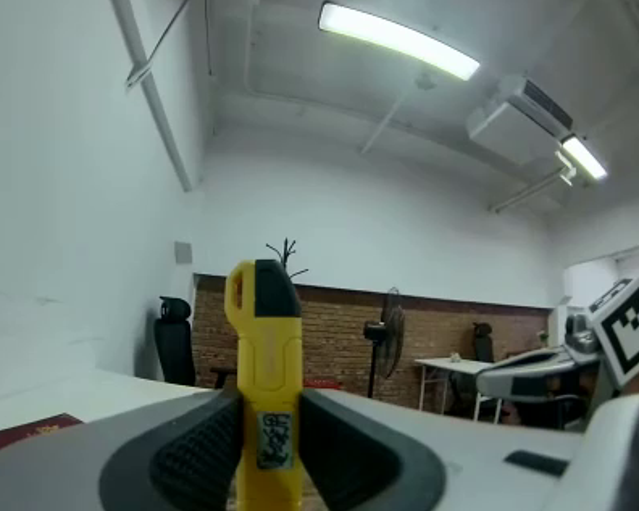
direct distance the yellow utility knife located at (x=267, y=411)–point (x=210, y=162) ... 9 ft.
